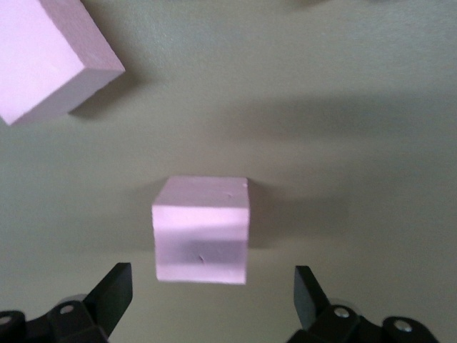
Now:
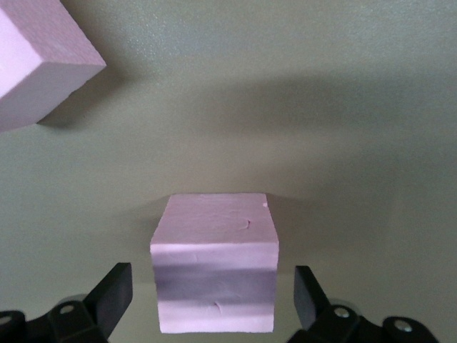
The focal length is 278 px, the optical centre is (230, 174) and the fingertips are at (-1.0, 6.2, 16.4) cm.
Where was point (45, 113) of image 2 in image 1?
[76, 105]
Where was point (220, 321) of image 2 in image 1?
[204, 271]
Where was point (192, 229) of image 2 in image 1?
[185, 197]
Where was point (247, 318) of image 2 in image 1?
[225, 270]
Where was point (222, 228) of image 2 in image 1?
[208, 198]
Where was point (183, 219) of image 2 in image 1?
[178, 191]
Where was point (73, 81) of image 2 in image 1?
[100, 82]
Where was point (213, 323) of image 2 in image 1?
[199, 273]
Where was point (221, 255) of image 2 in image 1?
[206, 217]
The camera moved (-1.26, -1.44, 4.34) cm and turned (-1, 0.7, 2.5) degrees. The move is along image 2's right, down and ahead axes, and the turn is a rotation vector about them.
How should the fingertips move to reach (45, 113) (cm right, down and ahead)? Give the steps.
Same point in image 1: (76, 105)
Lens distortion: small
Without the rotation = (76, 105) rotated by (1, -0.7, -2.5) degrees = (68, 106)
Disparity in x = 68 - 45 = 23 px
Pixels from centre = 68 - 230 = -162 px
Depth = (focal length * move right - pixels from centre * move ahead) / disparity = (278 * (-1.26) - (-162) * 4.34) / 23 = (-350.28 - (-703.08)) / 23 = 352.8 / 23 = 15.3 cm
Right of the camera = (x - centre x) * depth / focal length = (45 - 230) * 15.3 / 278 = -10.2 cm
Down from the camera = (y - centre y) * depth / focal length = (113 - 174) * 15.3 / 278 = -3.4 cm
From the fingertips = (right, down, depth) - fingertips = (-10.2, -3.4, 15.3) - (-1.0, 6.2, 16.4) = (-9.2, -9.6, -1.1) cm
Would the fingertips close on that exact spot? no
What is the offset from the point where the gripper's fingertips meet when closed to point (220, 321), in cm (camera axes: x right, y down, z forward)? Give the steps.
Same point in image 1: (204, 271)
Lens distortion: small
Without the rotation = (204, 271) rotated by (1, -0.7, -2.5) degrees = (205, 267)
Disparity in y = 267 - 321 = -54 px
Pixels from centre = 267 - 174 = 93 px
Depth = (focal length * move down - pixels from centre * move ahead) / disparity = (278 * (-1.44) - 93 * 4.34) / (-54) = (-400.32 - 403.62) / (-54) = -803.94 / (-54) = 14.9 cm
Right of the camera = (x - centre x) * depth / focal length = (220 - 230) * 14.9 / 278 = -0.5 cm
Down from the camera = (y - centre y) * depth / focal length = (321 - 174) * 14.9 / 278 = 7.9 cm
From the fingertips = (right, down, depth) - fingertips = (-0.5, 7.9, 14.9) - (-1.0, 6.2, 16.4) = (0.5, 1.7, -1.5) cm
Would the fingertips close on that exact spot? maybe
